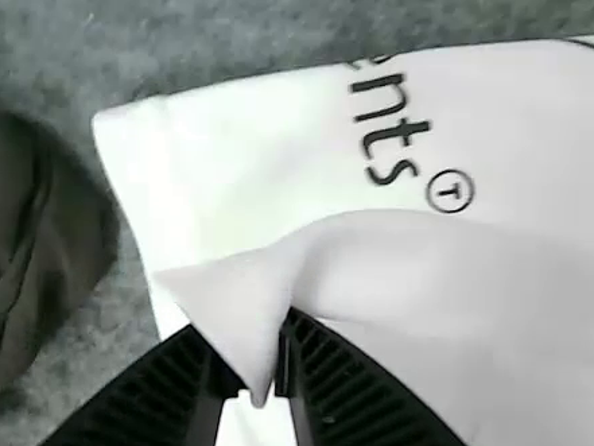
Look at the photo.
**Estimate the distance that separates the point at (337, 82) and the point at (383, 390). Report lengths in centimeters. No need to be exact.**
8 cm or so.

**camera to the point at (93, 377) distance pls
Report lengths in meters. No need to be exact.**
0.18 m.

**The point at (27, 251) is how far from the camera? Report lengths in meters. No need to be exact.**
Depth: 0.15 m.

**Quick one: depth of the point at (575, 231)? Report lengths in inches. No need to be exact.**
Roughly 6 in from the viewpoint.

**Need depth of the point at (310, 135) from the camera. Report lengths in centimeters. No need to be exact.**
14 cm.

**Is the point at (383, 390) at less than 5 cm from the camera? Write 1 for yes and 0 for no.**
0

